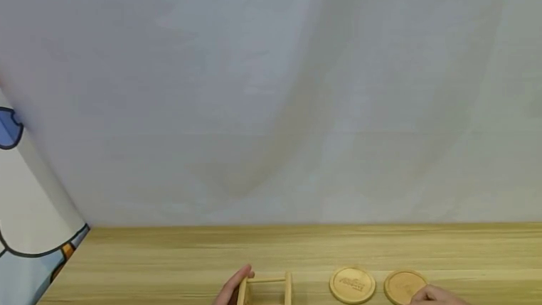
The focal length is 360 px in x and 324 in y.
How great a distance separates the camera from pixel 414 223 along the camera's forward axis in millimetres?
706

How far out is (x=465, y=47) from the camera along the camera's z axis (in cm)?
54.0

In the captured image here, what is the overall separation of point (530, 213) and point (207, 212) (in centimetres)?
66.0

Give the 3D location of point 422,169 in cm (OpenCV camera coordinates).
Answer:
(28.6, 3.6, 65.6)

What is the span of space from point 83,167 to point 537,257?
86.9cm

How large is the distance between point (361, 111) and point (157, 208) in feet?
1.550

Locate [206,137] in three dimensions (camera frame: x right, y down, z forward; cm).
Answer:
(-11.6, -3.0, 68.4)

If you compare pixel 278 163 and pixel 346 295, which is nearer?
pixel 346 295

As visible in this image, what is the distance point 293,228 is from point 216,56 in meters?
0.390

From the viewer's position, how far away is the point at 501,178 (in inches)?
25.34

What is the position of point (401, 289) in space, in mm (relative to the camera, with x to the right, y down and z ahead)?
(217, 253, 569)

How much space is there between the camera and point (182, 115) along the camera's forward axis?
669 mm

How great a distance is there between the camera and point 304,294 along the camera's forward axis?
60.2cm

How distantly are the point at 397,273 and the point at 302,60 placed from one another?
0.432m

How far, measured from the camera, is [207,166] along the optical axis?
28.12 inches

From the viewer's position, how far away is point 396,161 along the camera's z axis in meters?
0.650

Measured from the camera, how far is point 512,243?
0.622 m

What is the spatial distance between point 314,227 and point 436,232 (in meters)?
0.243

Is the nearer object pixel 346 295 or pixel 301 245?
pixel 346 295

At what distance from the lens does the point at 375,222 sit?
0.726m
